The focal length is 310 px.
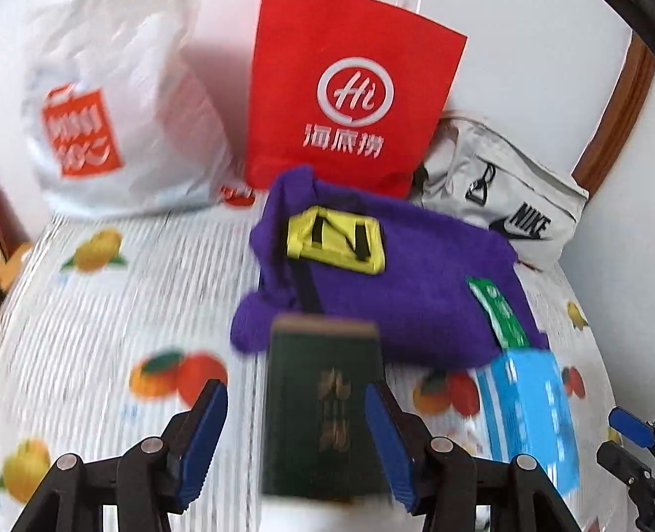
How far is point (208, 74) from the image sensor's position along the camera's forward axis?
0.34 meters

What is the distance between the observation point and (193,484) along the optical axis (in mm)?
60

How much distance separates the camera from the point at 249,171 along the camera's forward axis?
0.37m

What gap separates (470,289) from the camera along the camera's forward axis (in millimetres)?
362

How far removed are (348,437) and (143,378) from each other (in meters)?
0.17

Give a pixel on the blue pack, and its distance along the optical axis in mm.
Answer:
(530, 410), 204 mm

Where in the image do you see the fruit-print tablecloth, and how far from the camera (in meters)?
(103, 321), 0.219 meters

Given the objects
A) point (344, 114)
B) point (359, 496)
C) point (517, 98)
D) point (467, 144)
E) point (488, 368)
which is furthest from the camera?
point (517, 98)

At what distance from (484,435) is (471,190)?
12.32 inches

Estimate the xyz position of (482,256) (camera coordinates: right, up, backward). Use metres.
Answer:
(0.228, 0.021, -0.408)

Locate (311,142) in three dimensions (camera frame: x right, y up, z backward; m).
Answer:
(-0.017, 0.149, -0.347)

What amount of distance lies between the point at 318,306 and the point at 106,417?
0.698 ft

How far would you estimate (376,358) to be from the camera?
0.20m

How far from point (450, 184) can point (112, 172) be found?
1.373 feet

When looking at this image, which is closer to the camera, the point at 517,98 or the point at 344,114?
the point at 344,114

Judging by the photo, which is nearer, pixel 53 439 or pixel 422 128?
pixel 53 439

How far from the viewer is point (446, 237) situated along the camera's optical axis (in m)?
0.41

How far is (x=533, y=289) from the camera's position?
42.3cm

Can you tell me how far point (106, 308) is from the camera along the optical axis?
0.23 m

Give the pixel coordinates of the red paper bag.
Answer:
[351, 88]
